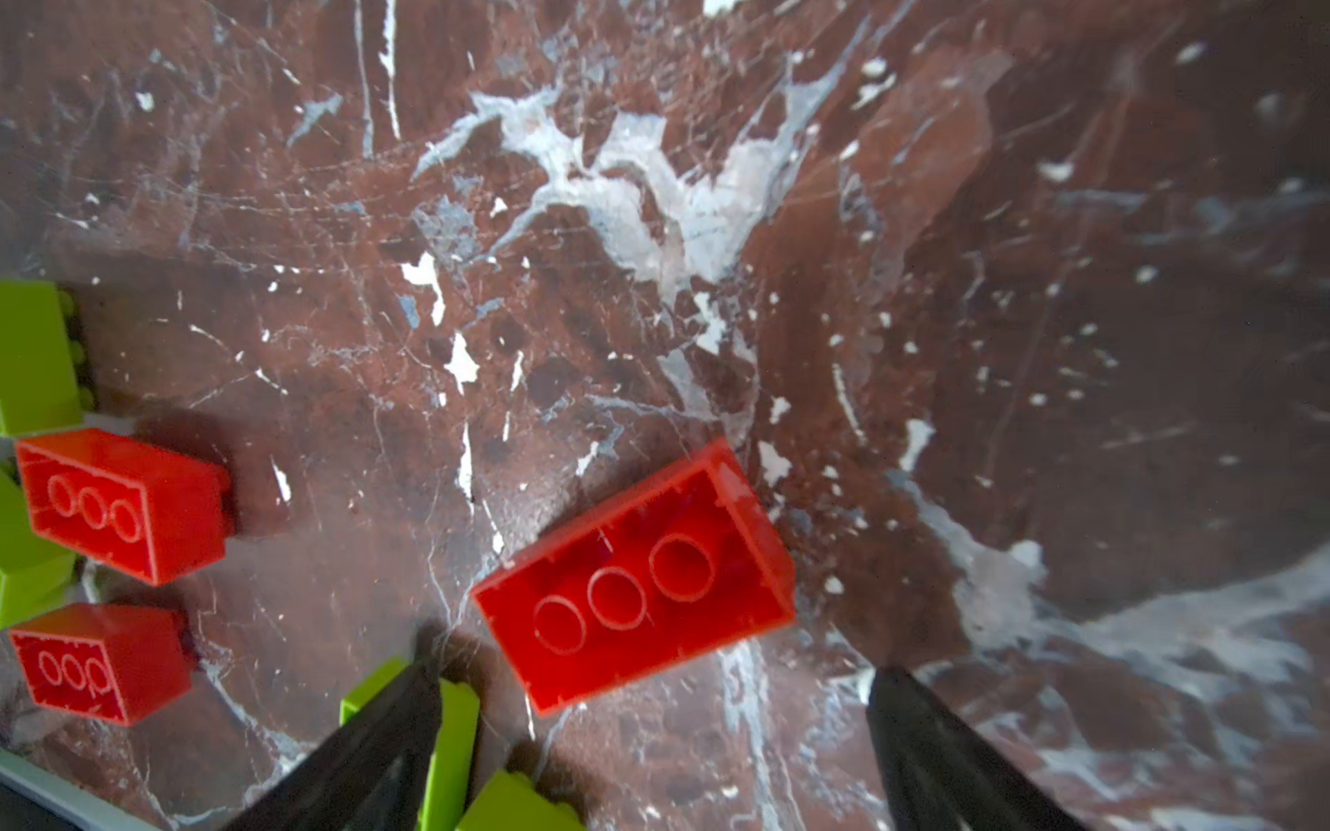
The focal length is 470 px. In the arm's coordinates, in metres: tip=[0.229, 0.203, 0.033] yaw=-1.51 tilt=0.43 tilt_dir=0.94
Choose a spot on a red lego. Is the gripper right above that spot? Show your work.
Red lego: pixel (633, 575)
Going straight down, the gripper lands at: (648, 673)
Offset right in the picture ≈ -0.003 m
Offset up in the picture ≈ 0.019 m
Picture right, in the arm's axes = (cos(yaw), sin(yaw)) = (cos(-1.51), sin(-1.51)) = (0.061, -0.998)
Picture up, in the arm's axes = (-sin(yaw), cos(yaw)) = (0.998, 0.061)
Move = offset right × picture right + offset up × picture up = -0.003 × (0.061, -0.998) + 0.019 × (0.998, 0.061) = (0.019, 0.004) m
New position = tip + move = (0.229, 0.203) + (0.019, 0.004) = (0.248, 0.207) m
Length of the move = √(0.019² + 0.004²) = 0.019 m
Lined up (within 0.02 m)? 0.019 < 0.02, so yes
